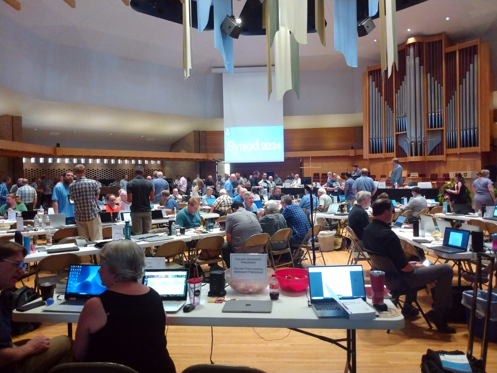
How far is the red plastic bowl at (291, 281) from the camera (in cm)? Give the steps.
Opposite edges: (276, 279), (308, 279)
True size ≈ 24.0 cm
Size in the image = 308 − 276 = 32 px
Focal length ≈ 350 px
Distance = focal length × true size ÷ size in the image = 350 × 24.0 ÷ 32 = 262.5 cm
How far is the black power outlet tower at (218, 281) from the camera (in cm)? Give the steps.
Opposite edges: (217, 268), (217, 297)
True size ≈ 20.5 cm
Size in the image = 297 − 268 = 29 px
Distance = focal length × true size ÷ size in the image = 350 × 20.5 ÷ 29 = 247.4 cm
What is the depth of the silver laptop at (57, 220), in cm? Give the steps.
Opposite edges: (46, 214), (65, 214)
True size ≈ 29.9 cm
Size in the image = 65 − 46 = 19 px
Distance = focal length × true size ÷ size in the image = 350 × 29.9 ÷ 19 = 550.8 cm
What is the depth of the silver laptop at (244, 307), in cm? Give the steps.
Opposite edges: (223, 306), (272, 307)
True size ≈ 32.1 cm
Size in the image = √((272 − 223)² + (307 − 306)²) = 49 px
Distance = focal length × true size ÷ size in the image = 350 × 32.1 ÷ 49 = 229.3 cm
